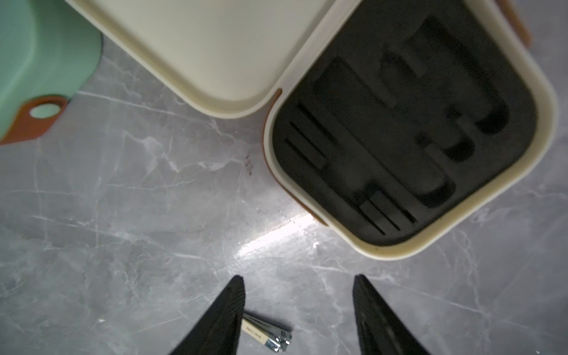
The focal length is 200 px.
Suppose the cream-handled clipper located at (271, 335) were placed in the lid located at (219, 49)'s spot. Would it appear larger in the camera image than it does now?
Yes.

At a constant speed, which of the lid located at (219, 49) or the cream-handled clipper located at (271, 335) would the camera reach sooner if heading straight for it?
The lid.

